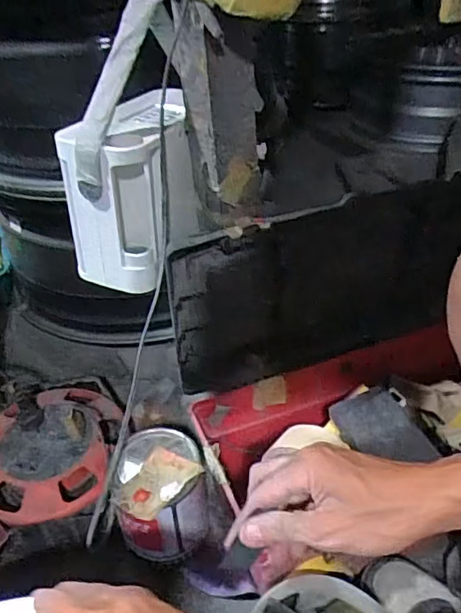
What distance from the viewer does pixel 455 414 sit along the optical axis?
0.697m

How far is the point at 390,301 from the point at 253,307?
182mm

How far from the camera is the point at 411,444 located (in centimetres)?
61.7

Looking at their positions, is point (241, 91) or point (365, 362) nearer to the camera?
point (241, 91)

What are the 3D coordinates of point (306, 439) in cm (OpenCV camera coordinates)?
(8.4, 14.8, 61.3)

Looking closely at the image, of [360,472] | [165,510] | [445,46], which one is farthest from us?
[445,46]

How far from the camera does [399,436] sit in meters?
0.617

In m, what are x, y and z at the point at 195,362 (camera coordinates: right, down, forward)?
(-0.040, 0.064, 0.629)

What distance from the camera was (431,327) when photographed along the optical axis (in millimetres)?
713

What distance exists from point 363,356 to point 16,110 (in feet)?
1.866

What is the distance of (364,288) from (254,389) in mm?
178

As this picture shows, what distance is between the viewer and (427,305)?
699 millimetres

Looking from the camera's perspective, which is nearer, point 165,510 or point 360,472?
point 360,472

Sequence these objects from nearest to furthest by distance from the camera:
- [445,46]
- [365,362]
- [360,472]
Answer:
[360,472] → [365,362] → [445,46]

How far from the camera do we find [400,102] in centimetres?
110.6

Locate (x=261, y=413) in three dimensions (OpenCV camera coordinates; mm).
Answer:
(38, 130, 672)

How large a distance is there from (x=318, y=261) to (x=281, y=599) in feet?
1.132

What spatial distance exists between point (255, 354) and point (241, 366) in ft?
0.070

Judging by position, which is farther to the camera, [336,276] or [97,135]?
[336,276]

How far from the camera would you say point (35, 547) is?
2.071ft

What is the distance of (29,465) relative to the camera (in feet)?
2.120

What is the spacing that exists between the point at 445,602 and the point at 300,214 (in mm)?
419

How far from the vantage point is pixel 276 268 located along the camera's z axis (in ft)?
1.946
